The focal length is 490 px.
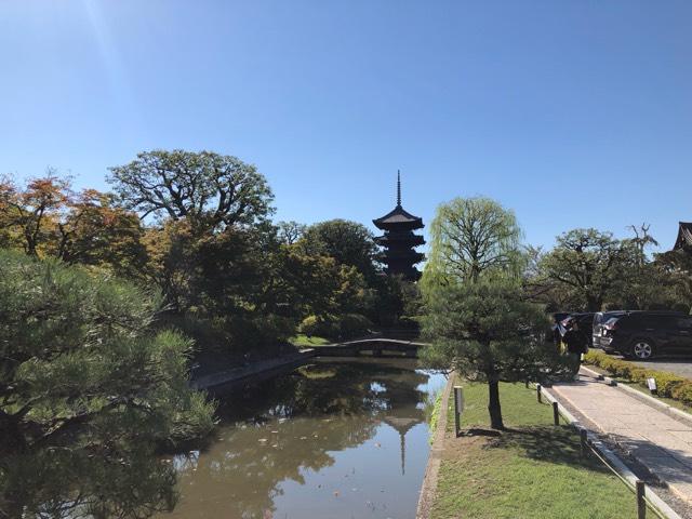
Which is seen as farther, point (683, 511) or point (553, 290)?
point (553, 290)

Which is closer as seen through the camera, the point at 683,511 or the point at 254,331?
the point at 683,511

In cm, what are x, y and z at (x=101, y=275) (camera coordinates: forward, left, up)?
(329, 166, -11)

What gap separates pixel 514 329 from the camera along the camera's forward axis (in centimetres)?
870

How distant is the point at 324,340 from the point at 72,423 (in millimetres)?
36066

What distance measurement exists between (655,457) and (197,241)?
18062 mm

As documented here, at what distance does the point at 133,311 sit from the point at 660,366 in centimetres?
1569

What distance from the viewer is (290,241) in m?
51.8

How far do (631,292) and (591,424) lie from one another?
83.7 ft

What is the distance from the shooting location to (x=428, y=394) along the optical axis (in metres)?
19.5

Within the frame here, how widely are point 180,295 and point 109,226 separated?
19.7ft

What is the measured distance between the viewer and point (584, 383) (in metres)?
13.4

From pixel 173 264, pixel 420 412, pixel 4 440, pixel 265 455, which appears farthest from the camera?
pixel 173 264

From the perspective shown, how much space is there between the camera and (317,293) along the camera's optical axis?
102ft

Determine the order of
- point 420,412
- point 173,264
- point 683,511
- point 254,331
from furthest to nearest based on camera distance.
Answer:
point 254,331, point 173,264, point 420,412, point 683,511

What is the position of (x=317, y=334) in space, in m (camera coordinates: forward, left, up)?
(40.19, 2.37, -6.22)

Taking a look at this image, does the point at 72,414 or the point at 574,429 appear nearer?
the point at 72,414

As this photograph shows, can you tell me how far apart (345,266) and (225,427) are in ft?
97.1

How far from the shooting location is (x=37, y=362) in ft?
8.96

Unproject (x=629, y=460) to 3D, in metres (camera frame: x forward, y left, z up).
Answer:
(6.96, -4.07, -2.87)

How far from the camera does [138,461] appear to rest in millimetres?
3012

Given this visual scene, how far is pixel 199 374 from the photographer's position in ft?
63.8

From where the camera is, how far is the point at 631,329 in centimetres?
1568
